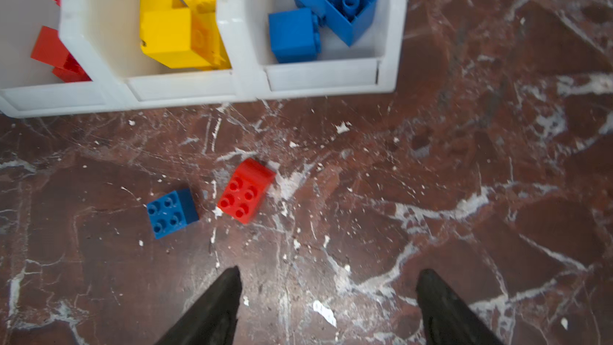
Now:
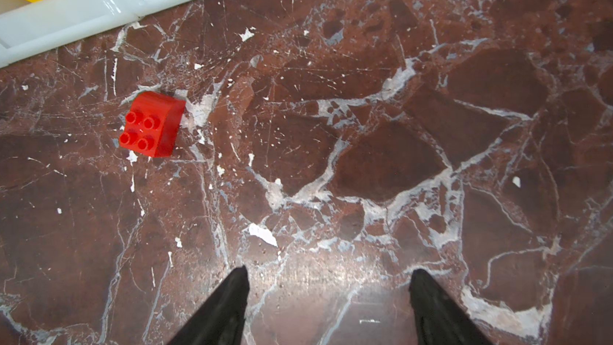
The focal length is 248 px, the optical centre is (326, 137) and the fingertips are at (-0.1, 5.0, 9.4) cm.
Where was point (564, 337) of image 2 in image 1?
out of view
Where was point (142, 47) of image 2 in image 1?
[246, 114]
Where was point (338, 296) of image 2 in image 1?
out of view
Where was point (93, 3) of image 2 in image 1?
[226, 85]
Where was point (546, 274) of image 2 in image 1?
out of view
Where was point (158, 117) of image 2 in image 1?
[256, 190]
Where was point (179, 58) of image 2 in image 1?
[277, 133]
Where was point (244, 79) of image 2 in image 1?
[333, 167]
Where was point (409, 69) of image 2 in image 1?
[483, 196]
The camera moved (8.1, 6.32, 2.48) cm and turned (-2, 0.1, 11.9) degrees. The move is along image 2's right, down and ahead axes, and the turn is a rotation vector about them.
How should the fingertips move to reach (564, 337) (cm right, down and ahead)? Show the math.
In image 1: out of view, so can't triangulate
Depth ≈ 18.0 cm
Right of the camera ≈ 17.4 cm
Down from the camera ≈ 13.7 cm
From the fingertips = (right, down, depth) − fingertips = (17.4, 13.7, 18.0) − (-0.1, 5.0, 9.4) = (17.5, 8.7, 8.6) cm
Between the fingers? no
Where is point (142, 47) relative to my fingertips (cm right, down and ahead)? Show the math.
In image 1: (246, 114)
Lens distortion: small
Without the rotation = (246, 114) rotated by (2, -0.1, -11.9) degrees = (241, 122)
Disparity in x = 241 − 142 = 99 px
Pixels from centre = 241 − 326 = -85 px
Depth = (focal length × move right − pixels from centre × move ahead) ÷ disparity = (248 × 8.1 − (-85) × 2.48) ÷ 99 = (2008.8 − (-210.8)) ÷ 99 = 2219.6 ÷ 99 = 22.4 cm
Right of the camera ≈ -16.6 cm
Down from the camera ≈ -7.6 cm
From the fingertips = (right, down, depth) − fingertips = (-16.6, -7.6, 22.4) − (-0.1, 5.0, 9.4) = (-16.5, -12.6, 13.0) cm
Between the fingers? no
